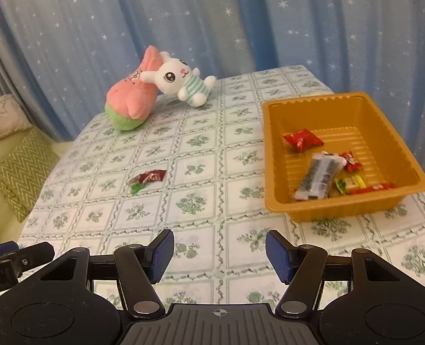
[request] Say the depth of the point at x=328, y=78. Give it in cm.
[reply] 82.0 cm
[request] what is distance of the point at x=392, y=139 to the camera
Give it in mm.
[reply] 303 mm
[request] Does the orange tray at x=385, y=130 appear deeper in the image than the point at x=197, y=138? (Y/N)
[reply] N
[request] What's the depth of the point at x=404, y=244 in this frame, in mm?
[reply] 240 mm
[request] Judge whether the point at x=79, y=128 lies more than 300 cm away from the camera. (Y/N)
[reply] N
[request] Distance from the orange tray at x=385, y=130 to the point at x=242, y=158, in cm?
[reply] 25.7 cm
